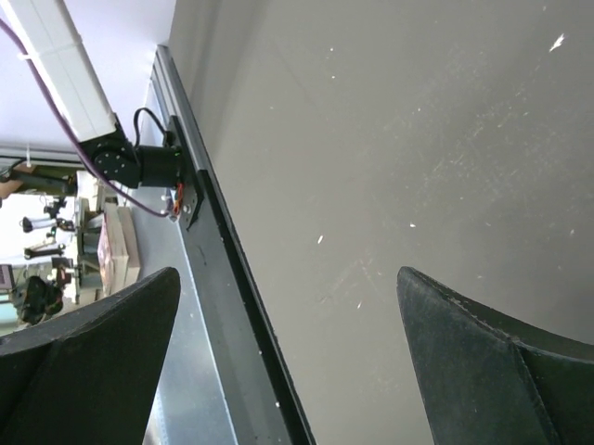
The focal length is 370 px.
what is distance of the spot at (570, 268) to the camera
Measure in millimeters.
That's 147 millimeters.

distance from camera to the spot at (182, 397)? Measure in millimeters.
601 millimeters.

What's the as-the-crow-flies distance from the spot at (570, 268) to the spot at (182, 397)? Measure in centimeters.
About 60.8 centimeters apart.

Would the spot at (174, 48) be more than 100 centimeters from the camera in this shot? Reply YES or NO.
NO

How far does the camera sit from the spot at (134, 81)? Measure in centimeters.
Looks like 75.6 centimeters.

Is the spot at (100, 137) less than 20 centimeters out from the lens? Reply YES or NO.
NO

